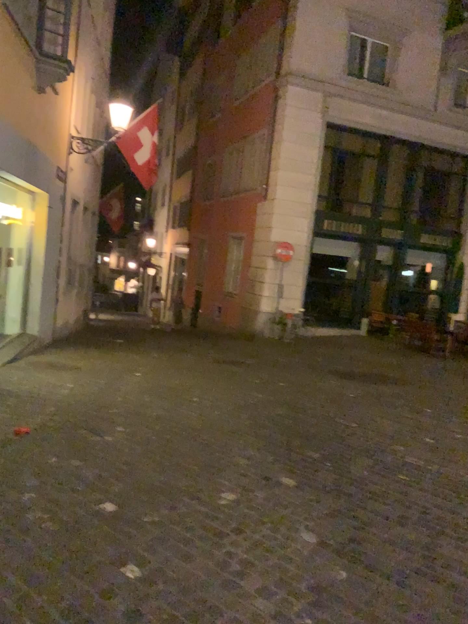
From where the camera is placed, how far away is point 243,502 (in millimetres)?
3396

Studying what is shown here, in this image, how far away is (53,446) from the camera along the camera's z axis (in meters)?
4.02

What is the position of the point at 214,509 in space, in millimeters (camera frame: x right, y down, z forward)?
(-116, 1274, 3248)

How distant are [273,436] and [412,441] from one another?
1.34m

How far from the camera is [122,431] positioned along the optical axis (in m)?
4.53

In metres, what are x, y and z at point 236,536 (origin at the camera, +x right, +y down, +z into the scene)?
(0.02, 1.30, 2.94)

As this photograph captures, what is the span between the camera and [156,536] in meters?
2.85

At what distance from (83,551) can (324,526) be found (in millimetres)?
1414

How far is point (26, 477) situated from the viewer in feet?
11.2

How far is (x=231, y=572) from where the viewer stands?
2584 mm

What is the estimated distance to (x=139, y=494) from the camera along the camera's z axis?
3330mm

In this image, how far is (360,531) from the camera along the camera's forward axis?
3.14 meters

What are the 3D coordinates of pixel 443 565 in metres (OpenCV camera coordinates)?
(1.16, 1.44, 2.87)

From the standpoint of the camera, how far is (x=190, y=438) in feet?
14.9
